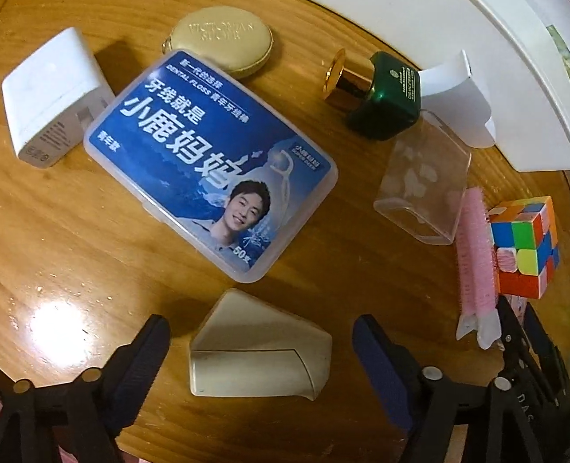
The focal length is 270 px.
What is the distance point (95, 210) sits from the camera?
105 mm

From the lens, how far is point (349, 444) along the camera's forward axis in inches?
5.35

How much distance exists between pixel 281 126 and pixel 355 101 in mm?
49

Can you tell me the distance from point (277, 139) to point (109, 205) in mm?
82

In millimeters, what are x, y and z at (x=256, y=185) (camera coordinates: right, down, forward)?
(-10, -16, 92)

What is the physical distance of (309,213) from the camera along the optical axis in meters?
0.10

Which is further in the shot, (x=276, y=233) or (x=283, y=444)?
(x=283, y=444)

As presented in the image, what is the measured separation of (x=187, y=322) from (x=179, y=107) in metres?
0.09

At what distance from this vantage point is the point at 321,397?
0.13 metres

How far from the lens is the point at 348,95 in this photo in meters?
0.12

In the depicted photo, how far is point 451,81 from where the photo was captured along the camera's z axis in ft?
0.36

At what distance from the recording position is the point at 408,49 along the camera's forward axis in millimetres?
143

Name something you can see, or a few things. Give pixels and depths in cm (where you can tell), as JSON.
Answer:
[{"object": "beige wedge-shaped case", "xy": [258, 350], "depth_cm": 10.0}, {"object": "blue dental floss box", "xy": [211, 161], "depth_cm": 8.8}, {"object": "wooden table", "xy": [14, 237]}]

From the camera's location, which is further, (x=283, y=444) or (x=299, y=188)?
(x=283, y=444)

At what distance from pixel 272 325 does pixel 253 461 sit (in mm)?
102

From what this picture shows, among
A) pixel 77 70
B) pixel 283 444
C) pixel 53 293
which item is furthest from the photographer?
pixel 283 444

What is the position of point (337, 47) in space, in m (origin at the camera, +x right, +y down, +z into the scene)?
(0.036, -0.116, 0.142)

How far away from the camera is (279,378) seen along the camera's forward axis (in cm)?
10.0
